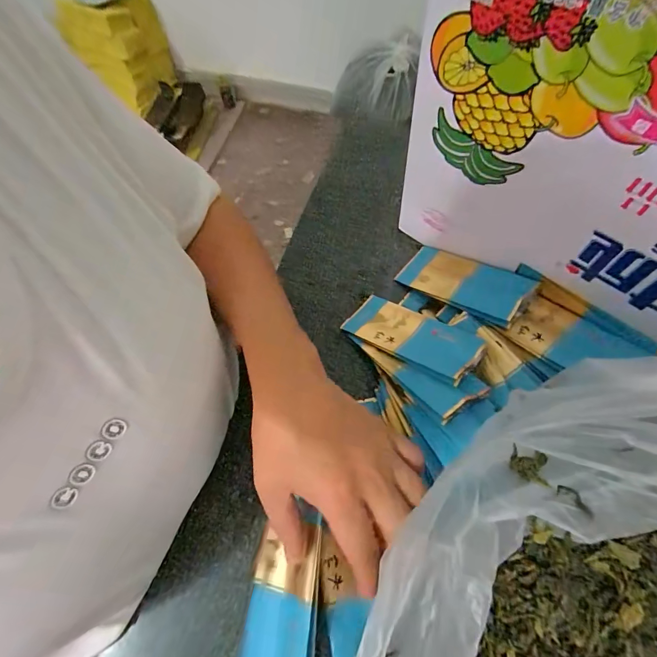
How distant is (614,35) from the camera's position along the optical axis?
0.188 meters

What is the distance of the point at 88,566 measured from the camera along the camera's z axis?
0.211 m

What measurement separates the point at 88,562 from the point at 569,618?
0.248 m

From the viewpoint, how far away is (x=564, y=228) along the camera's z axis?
0.290 meters

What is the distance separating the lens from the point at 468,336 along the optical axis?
0.331 metres

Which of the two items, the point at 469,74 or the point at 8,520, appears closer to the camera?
the point at 8,520

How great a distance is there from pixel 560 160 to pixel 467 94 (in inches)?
3.14

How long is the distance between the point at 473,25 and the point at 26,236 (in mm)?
276

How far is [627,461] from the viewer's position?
0.188 metres

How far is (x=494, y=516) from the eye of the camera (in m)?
0.184

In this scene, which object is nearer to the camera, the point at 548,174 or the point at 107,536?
the point at 107,536

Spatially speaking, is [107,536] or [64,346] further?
[107,536]

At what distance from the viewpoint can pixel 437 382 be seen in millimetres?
306

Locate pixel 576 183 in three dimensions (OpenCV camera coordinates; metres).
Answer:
(0.170, -0.100, 0.255)

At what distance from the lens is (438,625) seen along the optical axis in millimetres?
167

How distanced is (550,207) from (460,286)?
0.352 ft

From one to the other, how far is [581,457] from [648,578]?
0.175 feet

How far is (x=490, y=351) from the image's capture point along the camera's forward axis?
0.320m

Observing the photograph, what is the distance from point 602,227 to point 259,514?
34.8 centimetres

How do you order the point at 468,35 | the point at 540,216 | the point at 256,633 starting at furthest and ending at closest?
the point at 540,216
the point at 256,633
the point at 468,35

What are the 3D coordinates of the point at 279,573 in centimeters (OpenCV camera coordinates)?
(-3.6, 17.7, 26.8)

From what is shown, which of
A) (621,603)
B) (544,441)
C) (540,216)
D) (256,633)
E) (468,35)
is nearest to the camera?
(621,603)

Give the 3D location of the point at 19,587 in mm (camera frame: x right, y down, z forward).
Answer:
(-151, 127, 182)
